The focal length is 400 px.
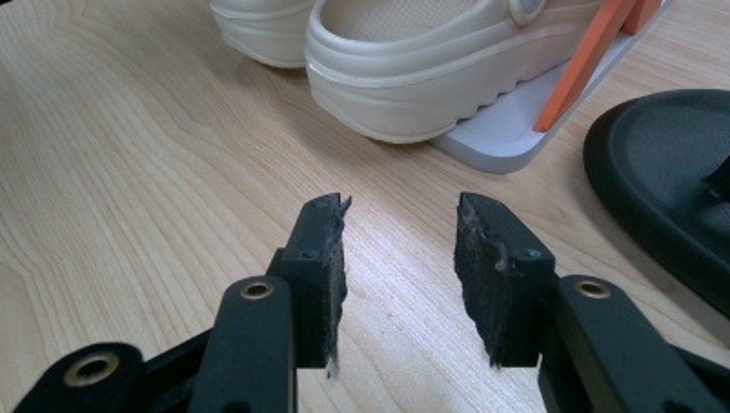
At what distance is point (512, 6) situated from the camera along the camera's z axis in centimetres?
17.6

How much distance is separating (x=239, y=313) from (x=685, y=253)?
0.558 ft

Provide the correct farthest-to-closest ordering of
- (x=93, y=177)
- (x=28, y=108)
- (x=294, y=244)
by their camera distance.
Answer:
(x=28, y=108) → (x=93, y=177) → (x=294, y=244)

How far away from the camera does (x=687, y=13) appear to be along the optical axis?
0.265 m

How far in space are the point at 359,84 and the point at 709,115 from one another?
0.165m

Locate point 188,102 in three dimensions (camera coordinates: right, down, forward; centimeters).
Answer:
(-11.8, -7.0, 26.5)

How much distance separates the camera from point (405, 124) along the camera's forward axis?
18.8 cm

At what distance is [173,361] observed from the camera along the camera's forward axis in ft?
0.215

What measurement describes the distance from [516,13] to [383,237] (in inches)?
4.71

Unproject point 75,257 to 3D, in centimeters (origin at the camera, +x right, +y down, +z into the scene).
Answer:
(-14.7, 2.6, 20.1)

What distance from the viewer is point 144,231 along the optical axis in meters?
0.206

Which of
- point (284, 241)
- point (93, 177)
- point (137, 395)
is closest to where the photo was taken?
point (137, 395)

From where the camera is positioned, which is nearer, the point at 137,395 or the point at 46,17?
the point at 137,395

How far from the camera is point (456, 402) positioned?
0.144m

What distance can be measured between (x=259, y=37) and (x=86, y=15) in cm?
23.9

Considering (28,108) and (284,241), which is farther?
(28,108)

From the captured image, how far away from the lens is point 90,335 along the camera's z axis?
0.176 metres

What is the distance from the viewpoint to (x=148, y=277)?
0.623 ft

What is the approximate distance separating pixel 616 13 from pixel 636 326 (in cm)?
17.3

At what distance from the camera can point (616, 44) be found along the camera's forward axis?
0.235 m

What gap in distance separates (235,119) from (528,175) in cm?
17.7

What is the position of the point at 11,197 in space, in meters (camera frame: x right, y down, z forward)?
(-0.206, -0.005, 0.231)

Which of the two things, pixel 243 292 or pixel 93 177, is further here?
pixel 93 177
